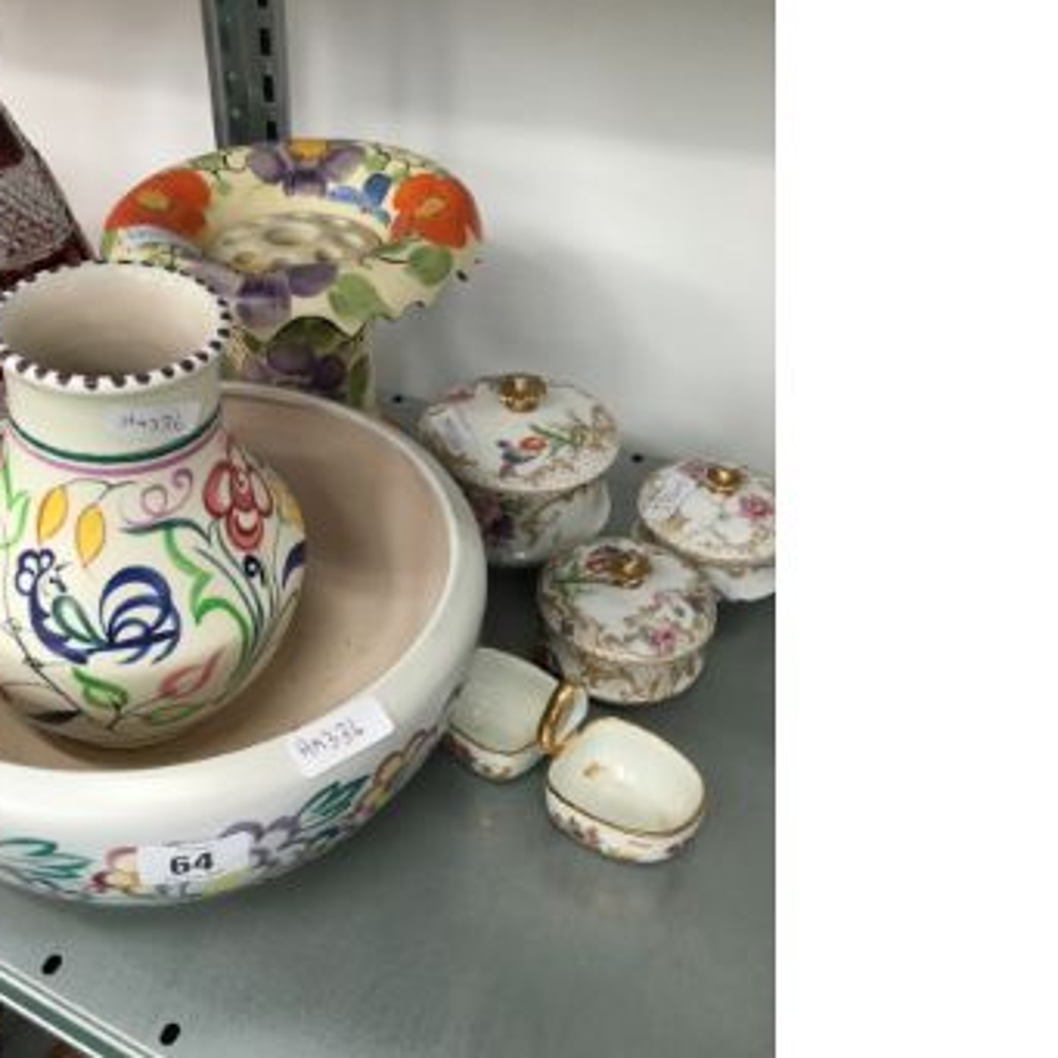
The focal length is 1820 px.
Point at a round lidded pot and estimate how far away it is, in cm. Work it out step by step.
Location: (525, 460)
Endpoints: (463, 386), (587, 538)
Span in pixels = √((587 − 463)² + (538 − 386)²) = 196 px
True span ≈ 10.8 cm
Depth = focal length × true span / span in pixels = 1820 × 10.8 / 196 = 100.3 cm
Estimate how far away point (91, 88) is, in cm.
128.2
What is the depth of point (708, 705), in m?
0.946
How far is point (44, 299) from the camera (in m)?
0.784
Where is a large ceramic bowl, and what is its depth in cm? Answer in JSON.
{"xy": [224, 764], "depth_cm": 71.9}
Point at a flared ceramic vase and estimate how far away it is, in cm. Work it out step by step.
Location: (305, 249)
Endpoints: (107, 231), (476, 262)
Span in pixels = √((476 − 107)² + (262 − 231)²) = 370 px
True span ≈ 18.5 cm
Depth = focal length × true span / span in pixels = 1820 × 18.5 / 370 = 91.0 cm
